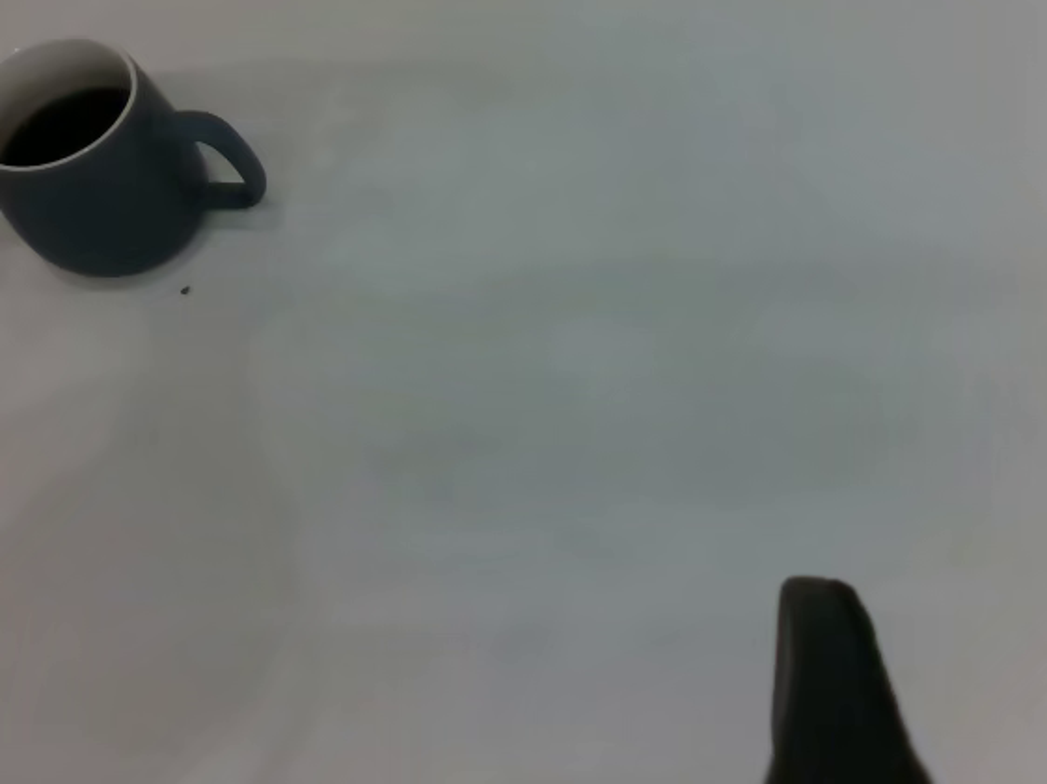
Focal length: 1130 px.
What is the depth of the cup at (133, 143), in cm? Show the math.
True size ≈ 10.0 cm
Endpoints: (133, 60), (133, 274)
Size in the image = 274 − 60 = 214 px
Depth = focal length × true size / size in the image = 1130 × 10.0 / 214 = 52.8 cm
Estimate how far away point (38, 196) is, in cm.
48.6
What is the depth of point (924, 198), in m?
0.554
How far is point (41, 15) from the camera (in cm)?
62.9
